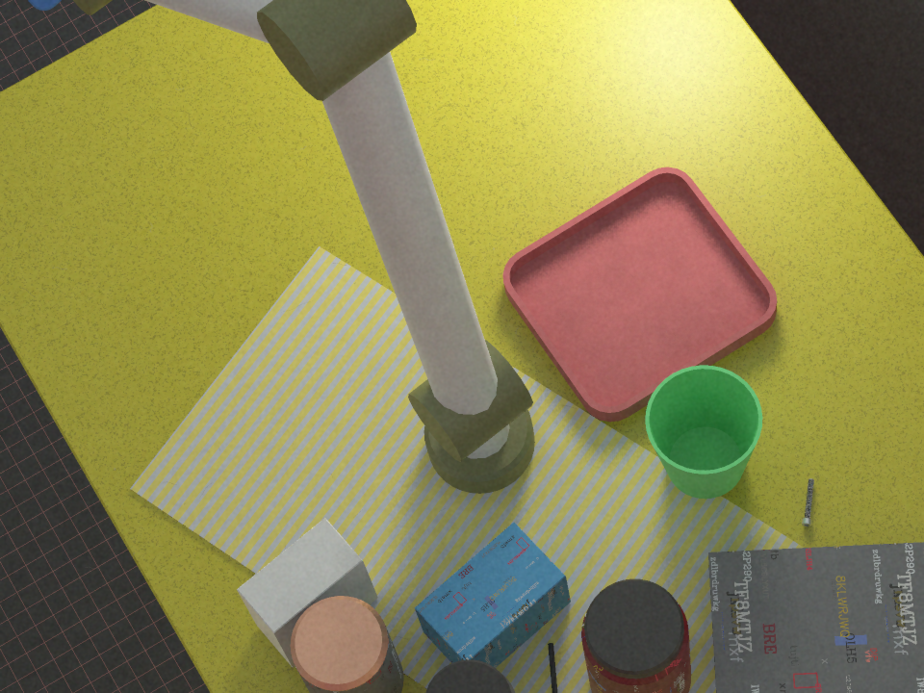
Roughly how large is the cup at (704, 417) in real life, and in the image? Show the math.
Actual size ≈ 10.0 cm
Endpoints: (674, 484), (727, 369)
Size in pixels = √((727 − 674)² + (484 − 369)²) = 127 px
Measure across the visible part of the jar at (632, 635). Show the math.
Actual size ≈ 7.8 cm
Endpoints: (581, 635), (688, 635)
Size in pixels = 688 − 581 = 107 px
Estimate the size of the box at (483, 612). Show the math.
Actual size ≈ 10.9 cm
Endpoints: (440, 650), (547, 557)
Size in pixels = √((547 − 440)² + (650 − 557)²) = 142 px
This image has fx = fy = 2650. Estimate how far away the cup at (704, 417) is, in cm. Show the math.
Depth = focal length × actual size ÷ size in pixels = 2650 × 10.0 ÷ 127 = 208.7 cm
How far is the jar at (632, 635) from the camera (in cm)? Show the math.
Depth = focal length × actual size ÷ size in pixels = 2650 × 7.8 ÷ 107 = 193.2 cm
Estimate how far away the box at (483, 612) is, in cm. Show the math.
Depth = focal length × actual size ÷ size in pixels = 2650 × 10.9 ÷ 142 = 203.4 cm
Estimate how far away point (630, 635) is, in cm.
193.2
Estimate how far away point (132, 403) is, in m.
2.199
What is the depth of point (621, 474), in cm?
213.2
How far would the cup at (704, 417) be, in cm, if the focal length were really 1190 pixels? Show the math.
Depth = focal length × actual size ÷ size in pixels = 1190 × 10.0 ÷ 127 = 93.7 cm
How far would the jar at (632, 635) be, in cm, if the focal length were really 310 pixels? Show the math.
Depth = focal length × actual size ÷ size in pixels = 310 × 7.8 ÷ 107 = 22.6 cm
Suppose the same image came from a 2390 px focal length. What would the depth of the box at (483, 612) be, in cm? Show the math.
Depth = focal length × actual size ÷ size in pixels = 2390 × 10.9 ÷ 142 = 183.5 cm
